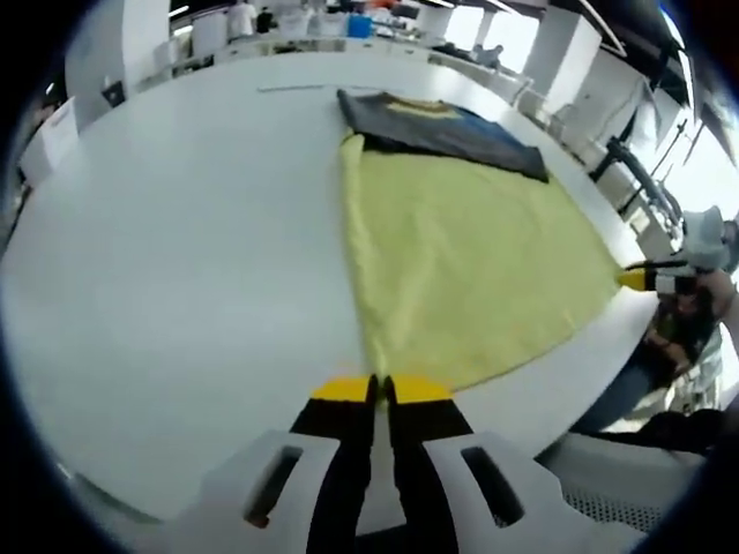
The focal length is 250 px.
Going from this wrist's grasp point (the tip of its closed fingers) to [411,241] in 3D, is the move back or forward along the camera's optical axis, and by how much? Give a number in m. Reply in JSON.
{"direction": "forward", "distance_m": 0.045}

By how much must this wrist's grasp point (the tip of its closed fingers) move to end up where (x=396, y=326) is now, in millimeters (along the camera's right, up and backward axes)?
(12, 20, -10)

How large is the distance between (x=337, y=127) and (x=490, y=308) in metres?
0.250

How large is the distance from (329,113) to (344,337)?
0.948ft

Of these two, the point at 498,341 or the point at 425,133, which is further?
the point at 425,133

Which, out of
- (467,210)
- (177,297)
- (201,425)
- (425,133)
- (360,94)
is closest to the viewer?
(201,425)

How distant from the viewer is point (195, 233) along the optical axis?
143 millimetres

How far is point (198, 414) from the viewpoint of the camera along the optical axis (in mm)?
86

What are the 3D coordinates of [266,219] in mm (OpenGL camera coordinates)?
(-81, 37, -160)

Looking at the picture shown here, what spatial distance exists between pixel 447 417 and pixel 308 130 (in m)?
0.287

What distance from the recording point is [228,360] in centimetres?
10.6

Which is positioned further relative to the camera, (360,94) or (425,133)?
(360,94)

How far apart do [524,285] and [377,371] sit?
0.132 m

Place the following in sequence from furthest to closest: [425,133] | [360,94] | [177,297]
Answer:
[360,94] > [425,133] > [177,297]

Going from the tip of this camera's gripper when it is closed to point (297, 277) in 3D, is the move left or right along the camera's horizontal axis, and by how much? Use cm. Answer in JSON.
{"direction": "left", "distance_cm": 4.6}

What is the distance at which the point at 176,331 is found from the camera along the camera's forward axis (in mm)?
106

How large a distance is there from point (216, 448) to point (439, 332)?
14.2 cm

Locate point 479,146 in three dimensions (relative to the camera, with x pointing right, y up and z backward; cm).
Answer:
(14.0, 17.4, -28.8)

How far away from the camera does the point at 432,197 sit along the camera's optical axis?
0.659ft

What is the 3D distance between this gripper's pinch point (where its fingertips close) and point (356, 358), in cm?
1.1

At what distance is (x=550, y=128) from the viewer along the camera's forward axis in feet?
7.102

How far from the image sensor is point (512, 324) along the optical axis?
0.148m

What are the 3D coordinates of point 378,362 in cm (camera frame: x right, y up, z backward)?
(0.0, -4.8, -12.2)

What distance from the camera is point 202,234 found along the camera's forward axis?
0.472ft

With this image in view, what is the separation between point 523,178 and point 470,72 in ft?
9.417

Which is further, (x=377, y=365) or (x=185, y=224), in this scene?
(x=185, y=224)

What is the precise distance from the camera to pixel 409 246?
16.7 centimetres
